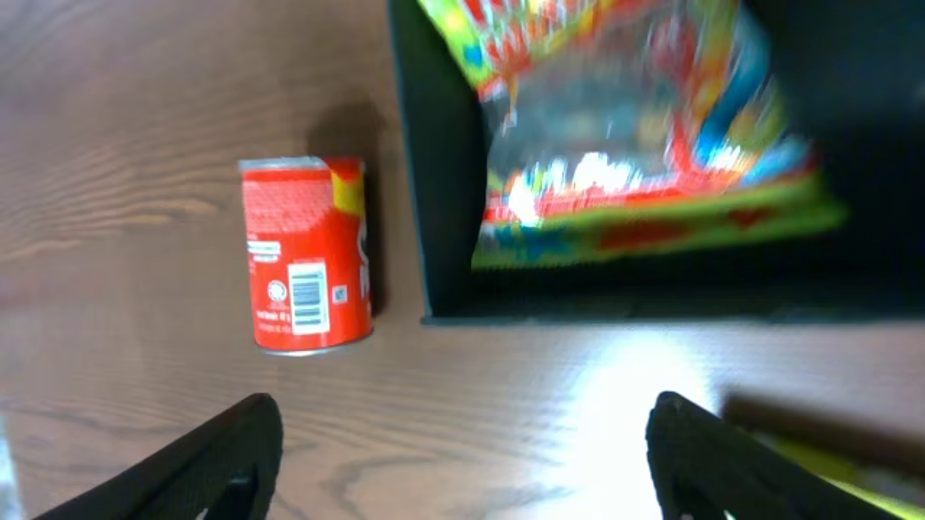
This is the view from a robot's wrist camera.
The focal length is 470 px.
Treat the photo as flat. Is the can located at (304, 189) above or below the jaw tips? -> above
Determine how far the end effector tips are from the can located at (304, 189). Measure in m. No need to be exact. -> 0.17 m
